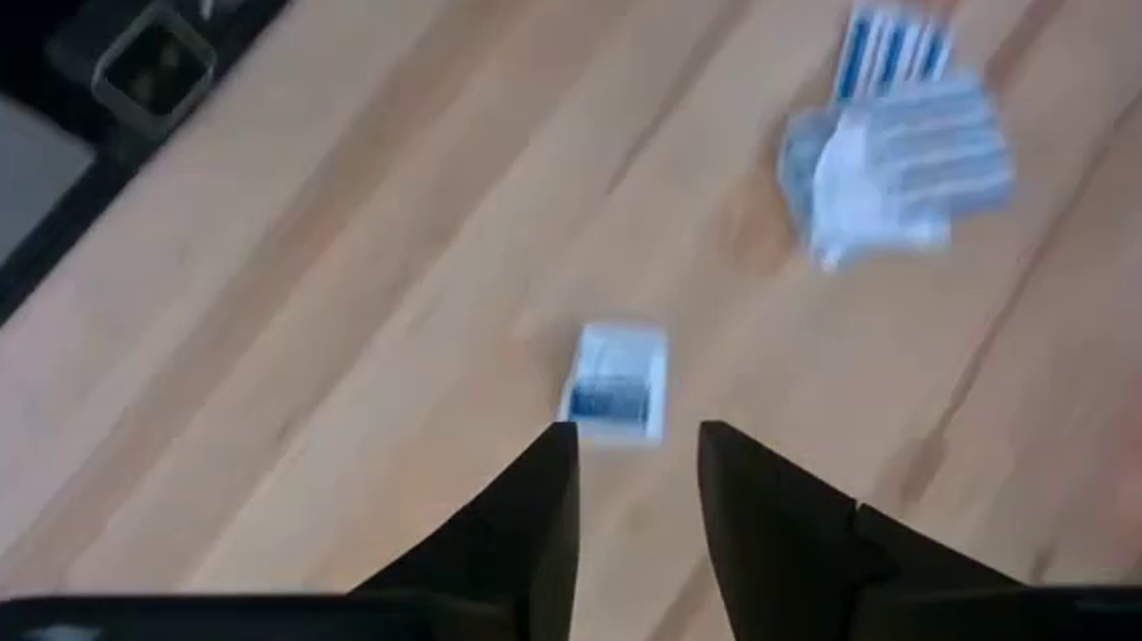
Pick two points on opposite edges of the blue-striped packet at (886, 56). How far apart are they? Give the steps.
True size ≈ 5.0 cm
Edges: (842, 46), (943, 70)
Size in the image = √((943 − 842)² + (70 − 46)²) = 104 px
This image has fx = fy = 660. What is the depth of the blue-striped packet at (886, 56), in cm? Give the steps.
Depth = focal length × true size / size in the image = 660 × 5.0 / 104 = 31.7 cm
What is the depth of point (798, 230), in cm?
31.0
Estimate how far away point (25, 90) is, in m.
0.309
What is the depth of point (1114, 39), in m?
0.327
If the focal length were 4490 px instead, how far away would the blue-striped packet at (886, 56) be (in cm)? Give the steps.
Depth = focal length × true size / size in the image = 4490 × 5.0 / 104 = 215.9 cm
